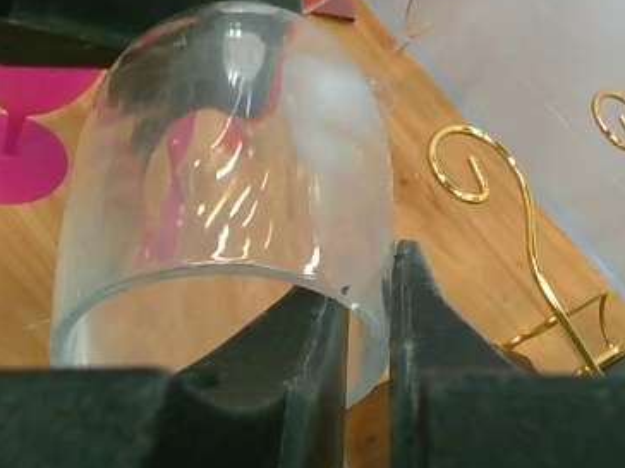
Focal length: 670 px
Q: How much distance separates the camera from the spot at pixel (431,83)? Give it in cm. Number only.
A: 75.2
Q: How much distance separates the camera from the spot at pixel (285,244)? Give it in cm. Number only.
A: 11.3
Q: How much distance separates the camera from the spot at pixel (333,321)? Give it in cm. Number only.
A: 10.1
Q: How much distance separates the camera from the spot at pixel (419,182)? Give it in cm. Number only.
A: 65.4
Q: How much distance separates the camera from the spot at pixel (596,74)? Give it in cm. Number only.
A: 63.0
